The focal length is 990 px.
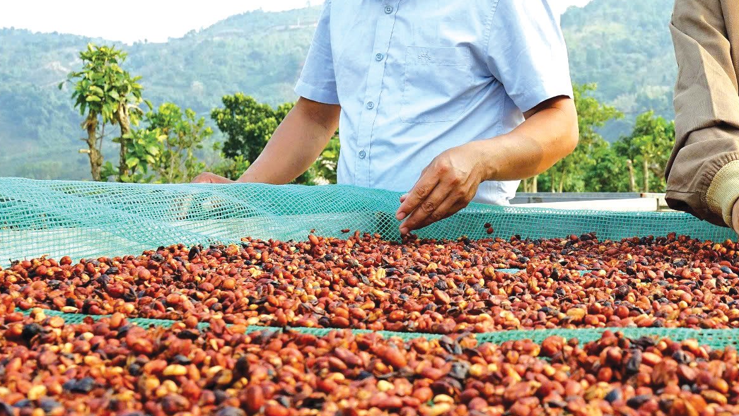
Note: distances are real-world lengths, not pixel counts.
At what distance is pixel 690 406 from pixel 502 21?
7.11 feet

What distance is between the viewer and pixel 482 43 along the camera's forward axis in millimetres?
3287

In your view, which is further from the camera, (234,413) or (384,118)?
(384,118)

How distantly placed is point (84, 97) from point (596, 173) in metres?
18.8

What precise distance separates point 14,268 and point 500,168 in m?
1.33

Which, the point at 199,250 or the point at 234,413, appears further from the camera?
the point at 199,250

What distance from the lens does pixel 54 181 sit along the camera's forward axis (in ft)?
9.77

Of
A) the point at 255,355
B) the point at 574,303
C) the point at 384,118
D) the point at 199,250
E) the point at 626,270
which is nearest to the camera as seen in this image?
the point at 255,355

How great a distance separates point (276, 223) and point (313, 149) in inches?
35.9

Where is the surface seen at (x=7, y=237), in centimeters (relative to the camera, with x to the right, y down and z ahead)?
(-93, 7, 279)

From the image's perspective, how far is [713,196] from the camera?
2430 millimetres

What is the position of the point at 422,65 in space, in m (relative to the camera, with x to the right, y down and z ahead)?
(0.18, -0.48, 3.36)

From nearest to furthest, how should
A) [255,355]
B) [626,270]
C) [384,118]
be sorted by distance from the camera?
[255,355], [626,270], [384,118]

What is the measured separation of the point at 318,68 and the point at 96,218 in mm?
1302

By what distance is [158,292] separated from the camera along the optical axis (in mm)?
2254

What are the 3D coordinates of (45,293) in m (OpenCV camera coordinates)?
(-0.67, 0.18, 2.25)

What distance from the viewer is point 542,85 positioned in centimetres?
319

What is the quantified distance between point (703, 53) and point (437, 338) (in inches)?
57.1

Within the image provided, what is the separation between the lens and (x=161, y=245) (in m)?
2.96

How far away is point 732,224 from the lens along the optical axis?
2.36 meters

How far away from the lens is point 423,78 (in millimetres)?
3367

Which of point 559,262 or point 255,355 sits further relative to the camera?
point 559,262

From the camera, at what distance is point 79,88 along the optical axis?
33.0 feet
